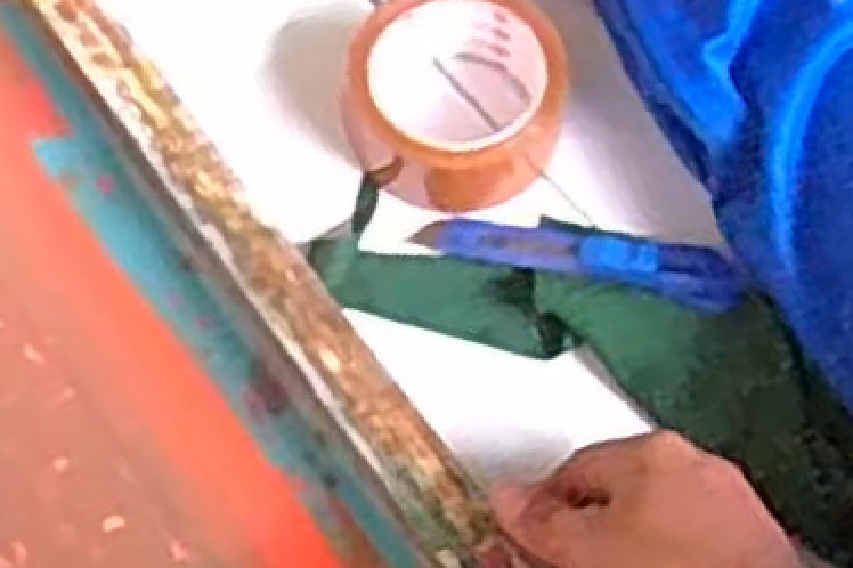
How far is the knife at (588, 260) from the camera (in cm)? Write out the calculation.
Edges: (427, 225), (750, 288)
Physical size across the view ~ 14.9 cm
Size in the image = sqrt((750 - 427)**2 + (288 - 225)**2) = 329 px
Focal length ~ 1650 px
Depth = focal length * physical size / size in the image = 1650 * 14.9 / 329 = 74.7 cm
